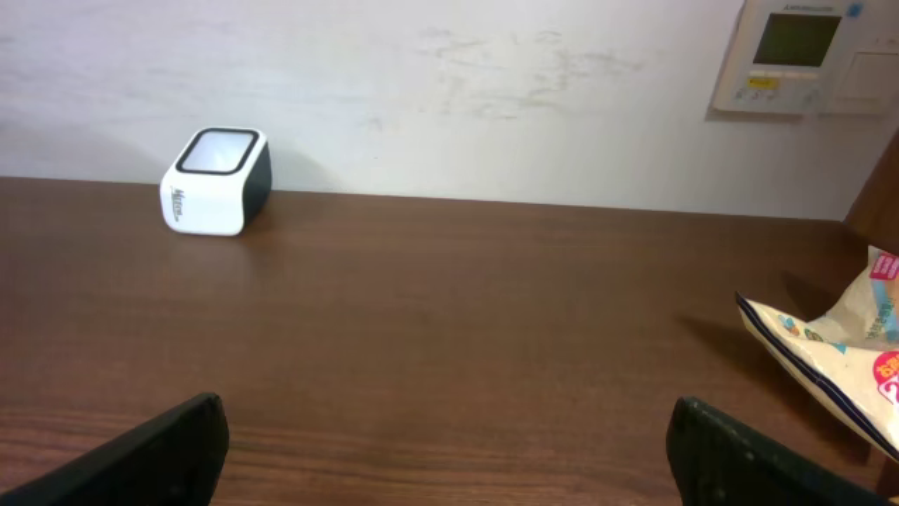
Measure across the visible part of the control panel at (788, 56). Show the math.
Actual span: about 13.8 cm
Opposite edges: (728, 56), (851, 56)
Apparent span = 851 - 728 = 123 px
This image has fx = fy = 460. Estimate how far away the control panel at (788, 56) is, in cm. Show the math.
Distance = focal length * actual span / apparent span = 460 * 13.8 / 123 = 51.6 cm
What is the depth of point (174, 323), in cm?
37.4
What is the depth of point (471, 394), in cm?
32.3
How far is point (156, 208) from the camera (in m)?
0.559
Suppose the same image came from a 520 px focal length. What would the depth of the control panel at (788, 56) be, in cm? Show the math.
Distance = focal length * actual span / apparent span = 520 * 13.8 / 123 = 58.3 cm
